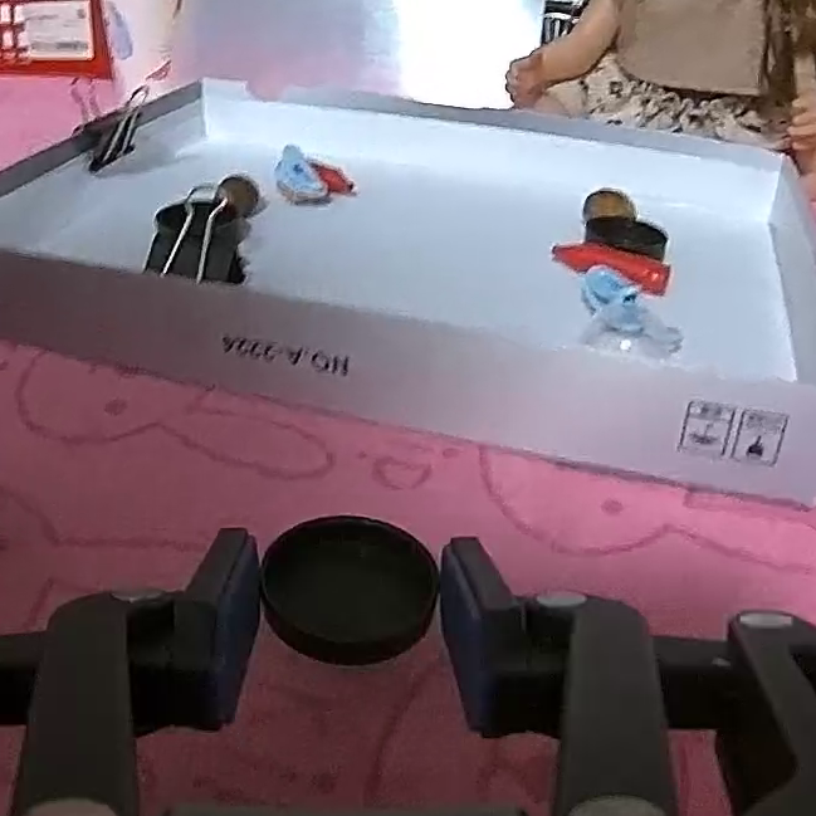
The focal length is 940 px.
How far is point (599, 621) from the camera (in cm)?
8.9
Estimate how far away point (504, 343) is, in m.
0.236
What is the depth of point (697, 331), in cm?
31.3
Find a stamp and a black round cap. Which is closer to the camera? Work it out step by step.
Stamp: pixel (616, 230), depth ≈ 36.4 cm
Black round cap: pixel (351, 589), depth ≈ 16.2 cm
Depths: 16.2 < 36.4
Closer: black round cap
